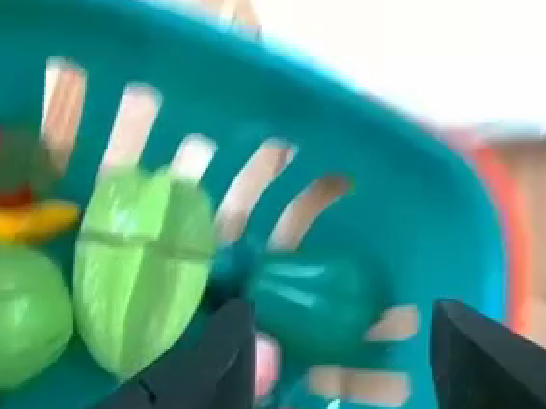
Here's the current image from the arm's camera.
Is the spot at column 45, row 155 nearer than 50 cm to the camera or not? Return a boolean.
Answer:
True
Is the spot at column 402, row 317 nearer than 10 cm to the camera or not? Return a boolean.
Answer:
False
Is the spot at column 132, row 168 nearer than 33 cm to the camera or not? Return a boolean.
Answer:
True
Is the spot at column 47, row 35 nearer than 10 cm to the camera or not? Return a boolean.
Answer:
False
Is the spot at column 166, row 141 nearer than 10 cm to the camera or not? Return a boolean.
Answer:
False
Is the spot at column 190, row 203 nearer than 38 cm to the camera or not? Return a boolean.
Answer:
True
